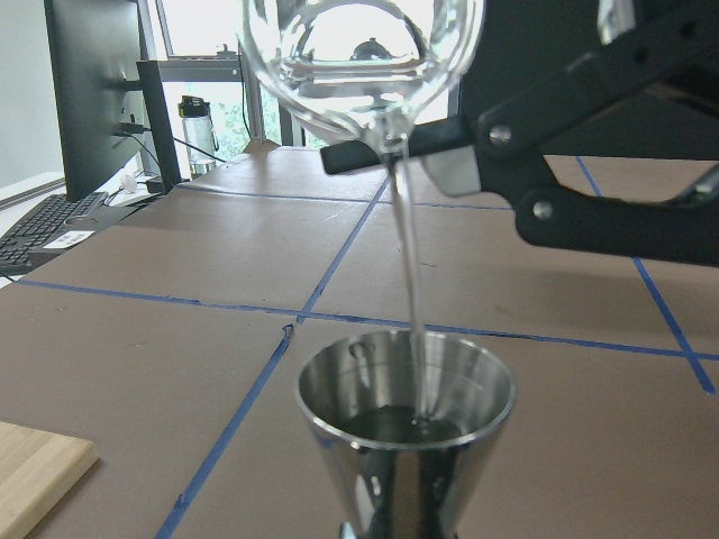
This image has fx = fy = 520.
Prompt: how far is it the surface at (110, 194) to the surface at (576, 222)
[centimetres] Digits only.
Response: 134.1

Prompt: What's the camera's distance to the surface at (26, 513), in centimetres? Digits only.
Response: 34.1

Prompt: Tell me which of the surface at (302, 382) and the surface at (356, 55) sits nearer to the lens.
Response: surface at (356, 55)

